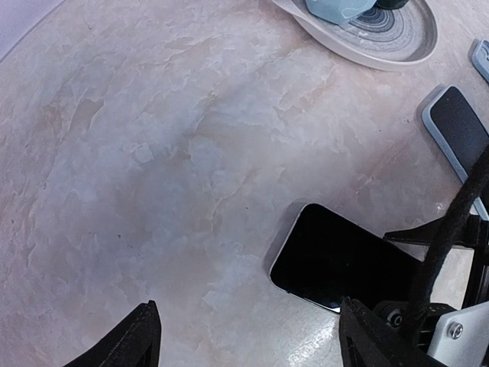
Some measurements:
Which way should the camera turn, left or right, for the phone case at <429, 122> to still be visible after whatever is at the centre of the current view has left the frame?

right

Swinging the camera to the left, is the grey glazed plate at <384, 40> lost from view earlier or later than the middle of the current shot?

earlier

